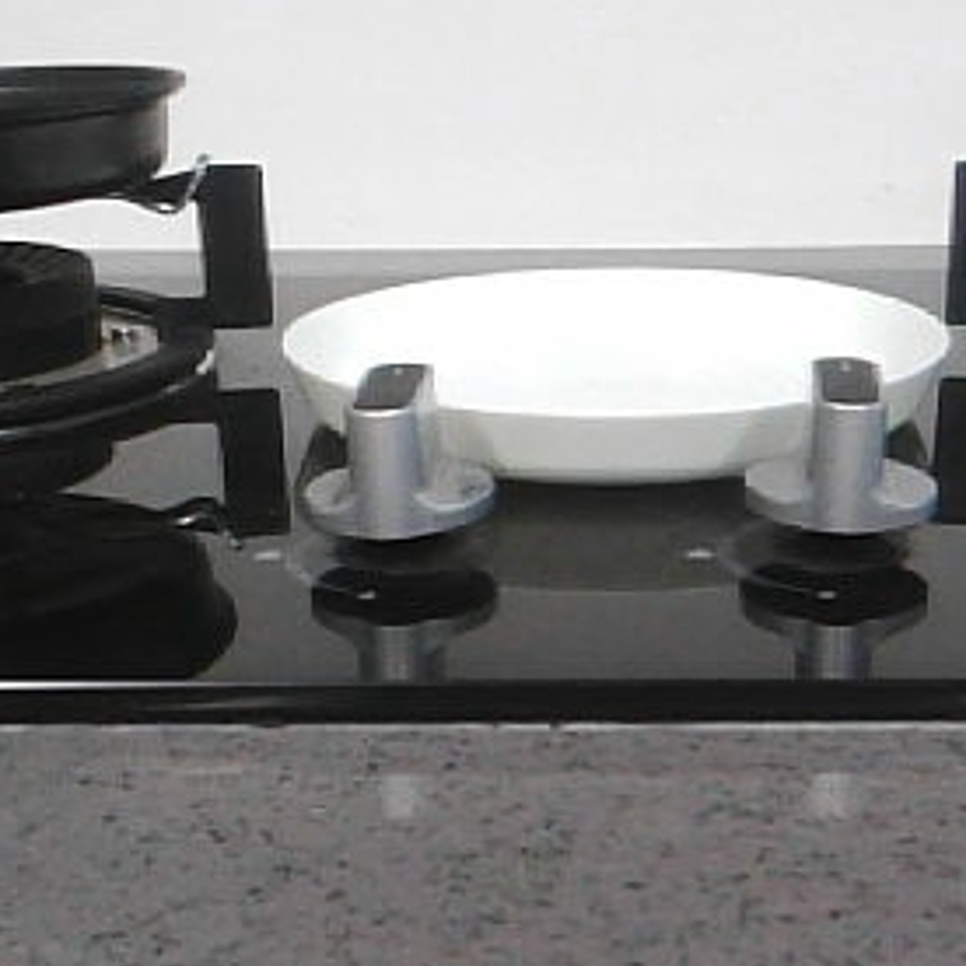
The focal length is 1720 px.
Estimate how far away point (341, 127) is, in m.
0.77
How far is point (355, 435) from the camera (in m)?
0.35
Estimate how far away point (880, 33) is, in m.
0.75
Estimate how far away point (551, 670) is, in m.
0.87
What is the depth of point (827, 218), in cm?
77.8
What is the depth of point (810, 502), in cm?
35.2
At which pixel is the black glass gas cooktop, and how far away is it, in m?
(400, 589), 0.360 m
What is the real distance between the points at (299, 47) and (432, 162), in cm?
7.5
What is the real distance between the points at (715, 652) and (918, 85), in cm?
27.9
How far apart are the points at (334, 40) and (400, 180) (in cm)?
6.5
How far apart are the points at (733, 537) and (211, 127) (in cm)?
46.7
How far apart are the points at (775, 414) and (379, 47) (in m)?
0.44
